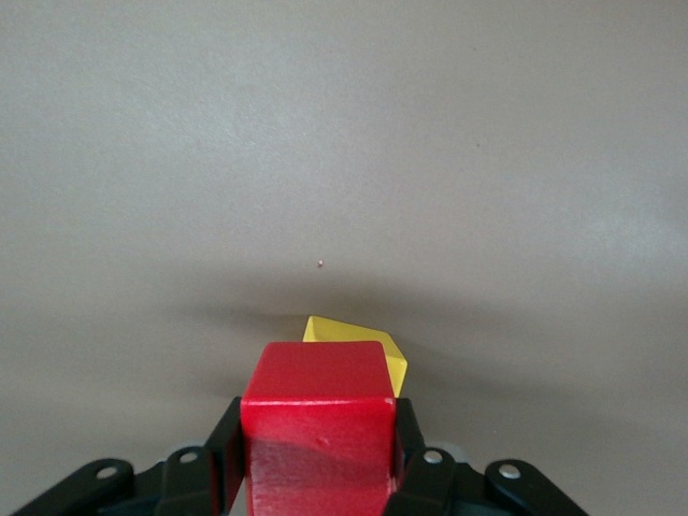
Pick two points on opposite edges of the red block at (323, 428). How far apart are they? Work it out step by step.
Real span ~ 4.9 cm
Edge pixels: (242, 428), (395, 428)
Apparent span = 395 - 242 = 153 px
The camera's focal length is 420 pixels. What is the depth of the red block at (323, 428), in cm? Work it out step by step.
Depth = focal length * real span / apparent span = 420 * 4.9 / 153 = 13.5 cm
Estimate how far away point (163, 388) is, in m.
0.240
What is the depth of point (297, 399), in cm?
13.3
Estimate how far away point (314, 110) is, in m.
0.229
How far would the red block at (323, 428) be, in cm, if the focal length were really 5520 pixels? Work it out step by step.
Depth = focal length * real span / apparent span = 5520 * 4.9 / 153 = 176.8 cm
